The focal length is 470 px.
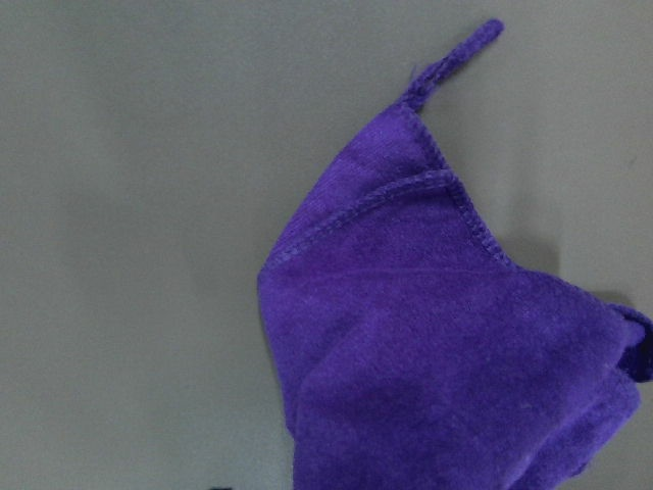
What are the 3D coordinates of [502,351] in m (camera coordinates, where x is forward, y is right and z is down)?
(0.161, 0.060, 0.037)

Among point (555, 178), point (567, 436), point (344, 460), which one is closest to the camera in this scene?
point (344, 460)

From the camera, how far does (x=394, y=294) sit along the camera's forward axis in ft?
0.56

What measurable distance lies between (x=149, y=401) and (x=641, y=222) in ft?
0.75

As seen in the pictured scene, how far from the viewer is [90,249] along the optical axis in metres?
0.18

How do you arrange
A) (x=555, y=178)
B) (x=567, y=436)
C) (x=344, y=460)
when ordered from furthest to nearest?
1. (x=555, y=178)
2. (x=567, y=436)
3. (x=344, y=460)

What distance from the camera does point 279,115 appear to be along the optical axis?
0.590 ft

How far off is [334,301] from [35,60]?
0.452ft

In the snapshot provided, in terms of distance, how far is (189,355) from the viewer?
0.20 meters

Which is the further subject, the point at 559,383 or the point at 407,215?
the point at 407,215

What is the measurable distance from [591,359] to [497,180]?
3.04 inches

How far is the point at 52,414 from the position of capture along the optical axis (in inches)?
7.76

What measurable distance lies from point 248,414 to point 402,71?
0.515ft

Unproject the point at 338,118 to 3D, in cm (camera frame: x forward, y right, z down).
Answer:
(18.2, 0.4, -4.8)

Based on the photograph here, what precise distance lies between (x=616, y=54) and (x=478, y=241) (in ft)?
0.30

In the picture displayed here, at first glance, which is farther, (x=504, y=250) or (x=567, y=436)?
(x=504, y=250)

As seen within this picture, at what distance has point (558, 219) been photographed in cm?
20.2

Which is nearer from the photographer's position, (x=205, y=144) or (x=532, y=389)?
(x=532, y=389)

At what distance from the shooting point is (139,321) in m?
0.19

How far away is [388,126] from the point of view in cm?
17.4

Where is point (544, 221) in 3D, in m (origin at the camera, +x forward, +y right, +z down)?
(0.201, 0.093, -0.010)

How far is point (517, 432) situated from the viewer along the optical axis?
145 mm

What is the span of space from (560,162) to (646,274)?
0.226 ft
